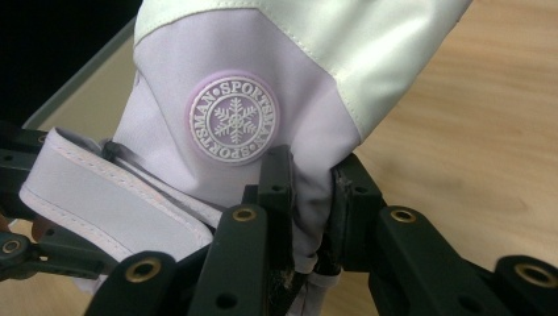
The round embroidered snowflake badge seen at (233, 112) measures 3 centimeters across.
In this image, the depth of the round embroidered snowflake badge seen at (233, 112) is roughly 9 centimeters.
